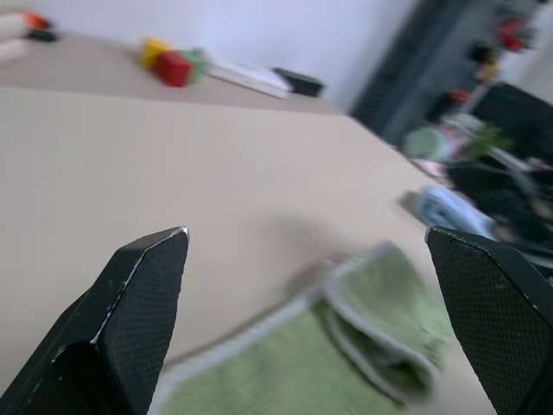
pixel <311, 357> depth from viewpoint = 24 centimeters
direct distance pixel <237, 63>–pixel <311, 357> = 63 centimeters
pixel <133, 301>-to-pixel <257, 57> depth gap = 75 centimeters
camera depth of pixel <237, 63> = 70 centimeters
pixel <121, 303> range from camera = 6 centimeters
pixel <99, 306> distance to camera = 6 centimeters
